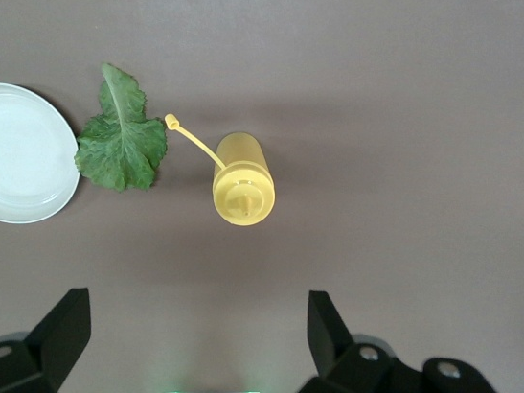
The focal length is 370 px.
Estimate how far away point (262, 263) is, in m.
0.579
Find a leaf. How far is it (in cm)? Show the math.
Location: (122, 144)
Edges: (106, 187), (140, 90)
Span in the image = √((140 - 106)² + (187 - 90)²) = 103 px
True span ≈ 14.2 cm
Depth = focal length · true span / span in the image = 370 · 14.2 / 103 = 51.0 cm
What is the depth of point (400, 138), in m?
0.519
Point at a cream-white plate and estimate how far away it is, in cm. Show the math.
Location: (5, 148)
Edges: (5, 83), (5, 221)
Span in the image = 221 - 83 = 138 px
True span ≈ 19.9 cm
Depth = focal length · true span / span in the image = 370 · 19.9 / 138 = 53.4 cm
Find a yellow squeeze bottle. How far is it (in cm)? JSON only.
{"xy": [242, 184], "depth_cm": 35.7}
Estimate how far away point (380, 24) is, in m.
0.473
